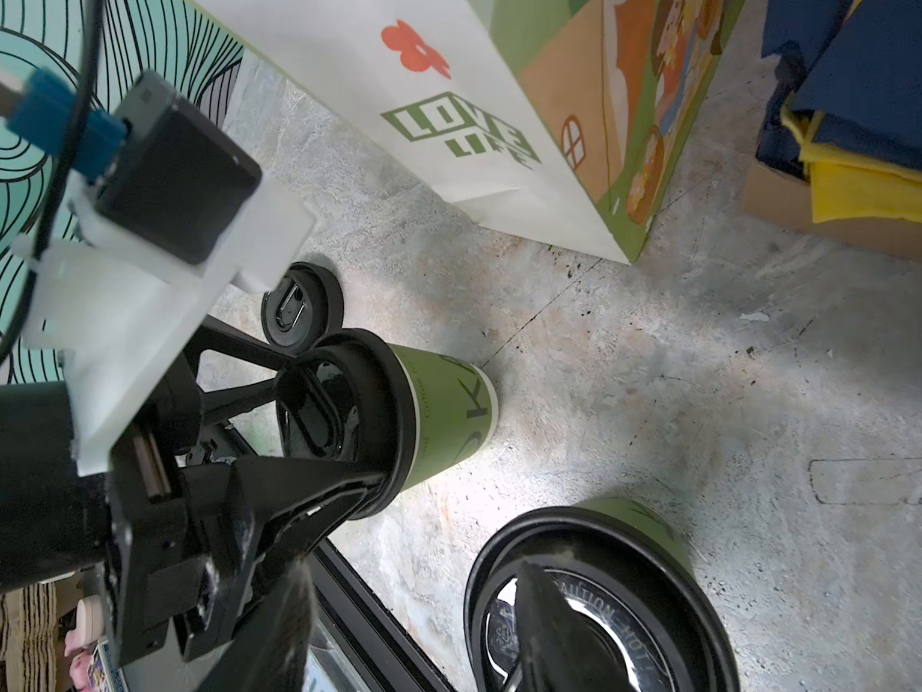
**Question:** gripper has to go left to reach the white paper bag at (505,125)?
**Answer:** No

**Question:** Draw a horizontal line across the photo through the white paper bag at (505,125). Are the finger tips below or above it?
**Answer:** The finger tips appear below the white paper bag at (505,125) in the photo.

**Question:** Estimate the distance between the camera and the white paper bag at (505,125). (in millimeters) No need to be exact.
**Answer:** That's 132 millimeters.

